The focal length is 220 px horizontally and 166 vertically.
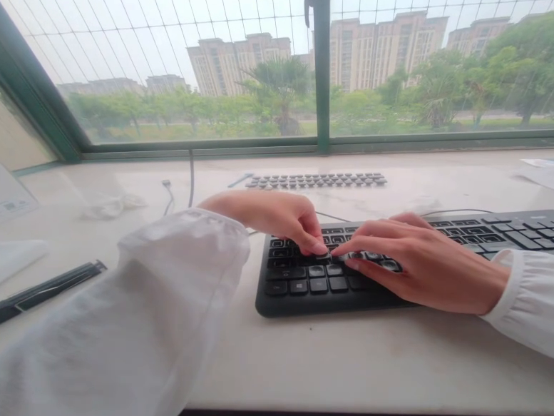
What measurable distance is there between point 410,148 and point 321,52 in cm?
47.6

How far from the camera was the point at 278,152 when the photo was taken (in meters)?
0.815

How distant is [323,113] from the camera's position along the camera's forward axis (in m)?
0.634

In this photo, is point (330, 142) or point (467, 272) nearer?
point (467, 272)

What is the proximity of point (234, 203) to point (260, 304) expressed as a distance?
124 millimetres

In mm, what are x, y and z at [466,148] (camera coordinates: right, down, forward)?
(673, -280, 681)

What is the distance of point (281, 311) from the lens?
0.204 metres

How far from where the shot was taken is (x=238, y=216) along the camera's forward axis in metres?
0.196

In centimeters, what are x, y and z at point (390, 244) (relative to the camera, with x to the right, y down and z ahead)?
(9.8, 4.1, 18.0)

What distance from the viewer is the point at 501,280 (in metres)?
0.149

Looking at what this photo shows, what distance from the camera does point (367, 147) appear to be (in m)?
0.718

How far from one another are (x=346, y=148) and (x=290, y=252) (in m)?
0.615

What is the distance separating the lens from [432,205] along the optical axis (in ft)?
0.989

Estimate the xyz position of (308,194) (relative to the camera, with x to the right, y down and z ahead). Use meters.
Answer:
(0.068, -0.038, 0.457)

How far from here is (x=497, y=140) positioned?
0.651m

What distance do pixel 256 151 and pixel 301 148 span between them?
0.203 m

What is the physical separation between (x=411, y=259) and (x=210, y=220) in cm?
16.5

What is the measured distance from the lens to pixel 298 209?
0.247 meters

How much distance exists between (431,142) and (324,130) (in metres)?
0.388
